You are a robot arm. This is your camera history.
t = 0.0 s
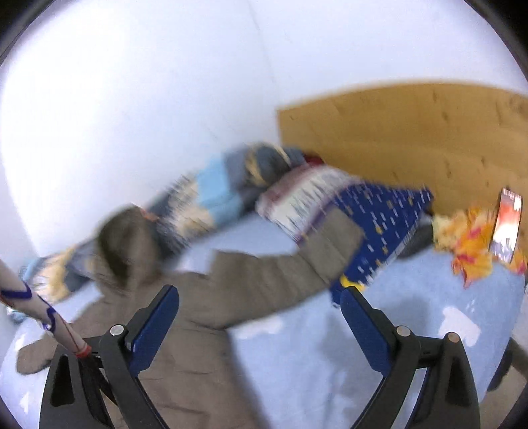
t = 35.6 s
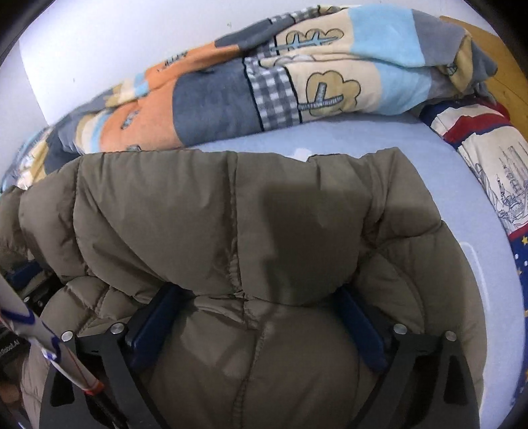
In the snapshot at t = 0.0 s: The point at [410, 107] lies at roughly 43.5 cm from the camera.
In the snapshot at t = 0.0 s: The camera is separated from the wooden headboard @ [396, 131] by 52.1 cm.
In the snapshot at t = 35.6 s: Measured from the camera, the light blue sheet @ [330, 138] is 26.1 cm away.
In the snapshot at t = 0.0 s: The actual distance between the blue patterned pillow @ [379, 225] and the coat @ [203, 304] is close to 42.6 cm.
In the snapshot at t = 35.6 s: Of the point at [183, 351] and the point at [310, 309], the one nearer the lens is the point at [183, 351].
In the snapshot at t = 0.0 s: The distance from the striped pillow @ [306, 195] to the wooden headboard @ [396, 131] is 38.6 cm.
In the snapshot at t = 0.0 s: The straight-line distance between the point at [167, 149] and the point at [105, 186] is 44.5 cm.
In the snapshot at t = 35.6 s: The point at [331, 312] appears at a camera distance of 9.5 cm.
